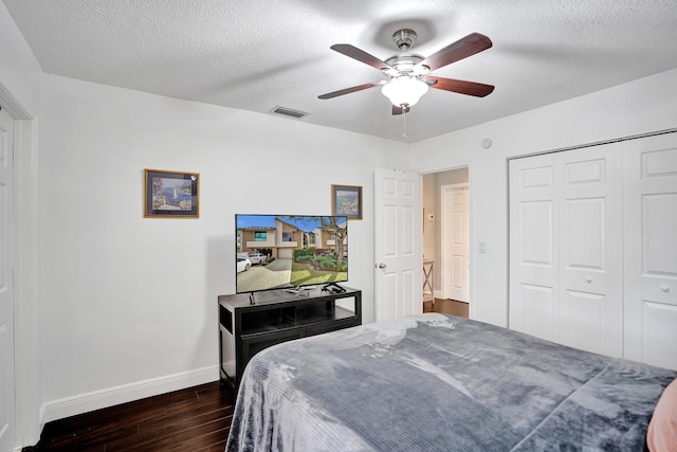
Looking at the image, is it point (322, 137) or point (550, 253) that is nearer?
point (550, 253)

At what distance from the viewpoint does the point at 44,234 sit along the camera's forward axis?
8.00 ft

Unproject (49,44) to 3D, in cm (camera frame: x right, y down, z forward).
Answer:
(-174, -109, 207)

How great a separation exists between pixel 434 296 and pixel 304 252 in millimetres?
3720

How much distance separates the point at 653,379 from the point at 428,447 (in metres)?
1.09

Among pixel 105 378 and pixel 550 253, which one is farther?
pixel 550 253

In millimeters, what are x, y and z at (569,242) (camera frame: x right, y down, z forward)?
(2021, 148, 3006)

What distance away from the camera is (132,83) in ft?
8.56

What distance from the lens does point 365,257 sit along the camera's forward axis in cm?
405

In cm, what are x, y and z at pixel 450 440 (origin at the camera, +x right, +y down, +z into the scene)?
(33, 64, 103)

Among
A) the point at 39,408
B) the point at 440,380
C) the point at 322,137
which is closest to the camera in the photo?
the point at 440,380

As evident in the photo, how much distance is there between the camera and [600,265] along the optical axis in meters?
2.81

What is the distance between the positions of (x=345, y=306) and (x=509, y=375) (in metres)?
2.56

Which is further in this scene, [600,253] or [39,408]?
[600,253]

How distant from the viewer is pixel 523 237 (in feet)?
10.9

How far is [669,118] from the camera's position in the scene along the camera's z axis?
244cm

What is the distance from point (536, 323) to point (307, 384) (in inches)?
106

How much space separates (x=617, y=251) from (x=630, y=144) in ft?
2.72

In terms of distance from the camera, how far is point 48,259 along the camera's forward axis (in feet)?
8.05

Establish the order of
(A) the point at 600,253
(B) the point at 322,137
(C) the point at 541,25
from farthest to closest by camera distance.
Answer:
1. (B) the point at 322,137
2. (A) the point at 600,253
3. (C) the point at 541,25

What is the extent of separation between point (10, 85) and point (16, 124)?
1.60 ft

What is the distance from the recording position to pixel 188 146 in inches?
117

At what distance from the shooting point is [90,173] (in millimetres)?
2598
